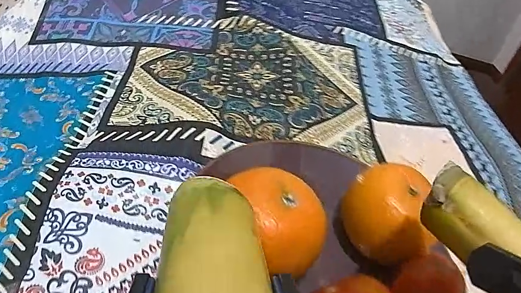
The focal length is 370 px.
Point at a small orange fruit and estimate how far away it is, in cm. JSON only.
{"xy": [290, 212], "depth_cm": 17.9}
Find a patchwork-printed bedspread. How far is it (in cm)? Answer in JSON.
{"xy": [2, 150], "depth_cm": 24.7}
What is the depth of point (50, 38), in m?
0.345
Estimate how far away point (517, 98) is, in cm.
155.4
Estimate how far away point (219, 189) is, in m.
0.137
